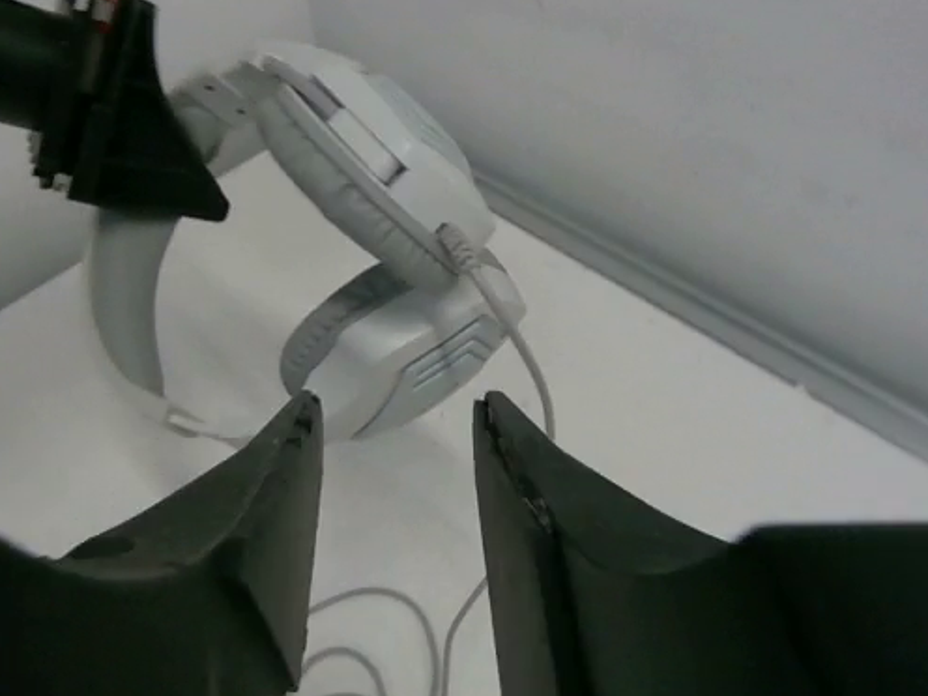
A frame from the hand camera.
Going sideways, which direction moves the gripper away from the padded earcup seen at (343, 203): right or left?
right
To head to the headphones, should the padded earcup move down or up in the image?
down
